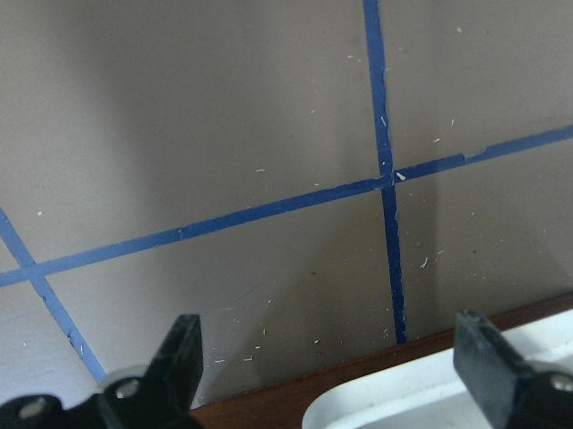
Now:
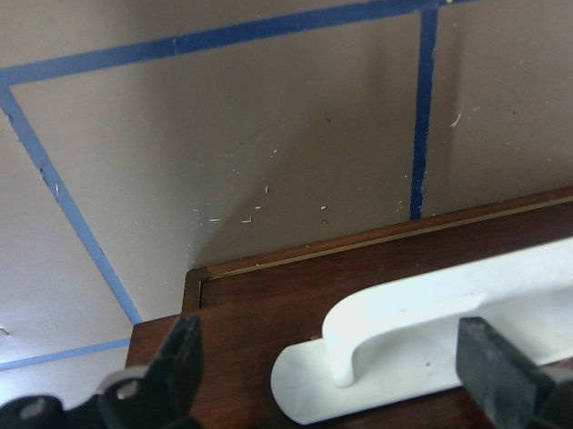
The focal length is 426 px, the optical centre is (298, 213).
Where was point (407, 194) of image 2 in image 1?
[390, 323]
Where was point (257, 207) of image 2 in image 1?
[257, 347]
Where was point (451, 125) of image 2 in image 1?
[421, 267]
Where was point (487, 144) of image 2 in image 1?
[455, 278]
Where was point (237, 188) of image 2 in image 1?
[238, 333]
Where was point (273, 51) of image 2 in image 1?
[261, 229]
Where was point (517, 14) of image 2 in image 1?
[461, 182]
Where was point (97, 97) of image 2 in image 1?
[117, 276]
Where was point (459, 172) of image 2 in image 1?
[435, 301]
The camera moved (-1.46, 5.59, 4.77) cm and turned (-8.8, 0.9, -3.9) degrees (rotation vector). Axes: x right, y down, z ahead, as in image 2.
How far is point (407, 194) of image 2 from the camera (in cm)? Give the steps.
Same point in image 1: (390, 323)
Lens distortion: small
Corrected for the turn = (390, 323) rotated by (8.8, -0.9, 3.9) degrees = (375, 261)
Parallax in y = 261 - 194 = 67 px
Pixels from centre = 261 - 213 = 48 px
Depth = (focal length * move down - pixels from centre * move ahead) / parallax = (426 * 5.59 - 48 * 4.77) / 67 = (2381.34 - 228.96) / 67 = 2152.38 / 67 = 32.1 cm
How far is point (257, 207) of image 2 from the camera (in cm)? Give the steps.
Same point in image 1: (257, 347)
Lens distortion: small
Corrected for the turn = (257, 347) rotated by (8.8, -0.9, 3.9) degrees = (245, 275)
Parallax in y = 275 - 207 = 68 px
Pixels from centre = 275 - 213 = 62 px
Depth = (focal length * move down - pixels from centre * move ahead) / parallax = (426 * 5.59 - 62 * 4.77) / 68 = (2381.34 - 295.74) / 68 = 2085.6 / 68 = 30.7 cm
